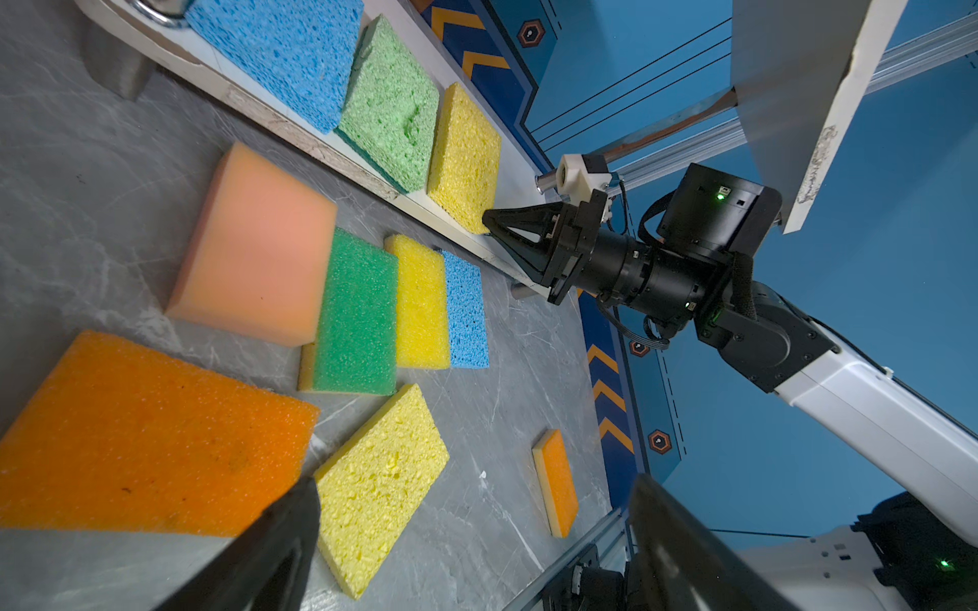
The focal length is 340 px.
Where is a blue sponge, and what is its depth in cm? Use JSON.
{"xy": [463, 276], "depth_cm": 40.5}
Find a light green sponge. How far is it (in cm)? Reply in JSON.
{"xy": [392, 94], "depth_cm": 25.5}
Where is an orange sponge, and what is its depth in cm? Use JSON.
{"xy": [144, 442], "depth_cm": 15.2}
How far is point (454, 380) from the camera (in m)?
0.372
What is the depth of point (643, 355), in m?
0.803
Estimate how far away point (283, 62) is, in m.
0.188
